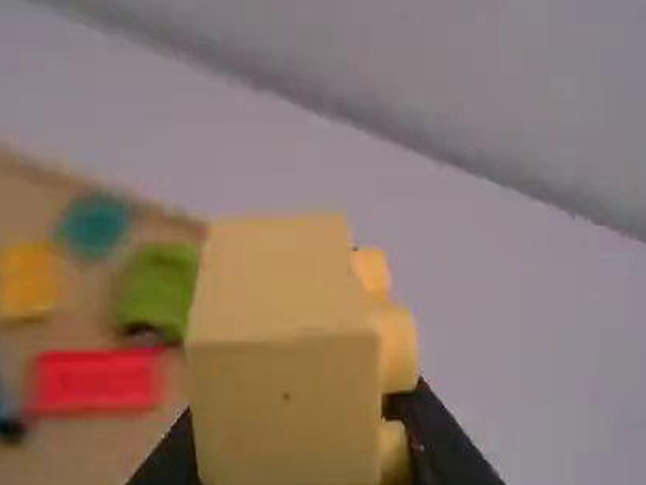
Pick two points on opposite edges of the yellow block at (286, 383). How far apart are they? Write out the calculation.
Real size ≈ 2.1 cm
Endpoints: (185, 383), (384, 383)
Size in the image = 384 - 185 = 199 px
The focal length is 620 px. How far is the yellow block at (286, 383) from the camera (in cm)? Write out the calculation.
Depth = focal length × real size / size in the image = 620 × 2.1 / 199 = 6.5 cm
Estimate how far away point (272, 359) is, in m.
0.063
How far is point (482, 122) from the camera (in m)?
0.539
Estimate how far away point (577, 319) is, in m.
0.473
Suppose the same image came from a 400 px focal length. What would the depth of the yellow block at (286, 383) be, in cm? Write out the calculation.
Depth = focal length × real size / size in the image = 400 × 2.1 / 199 = 4.2 cm
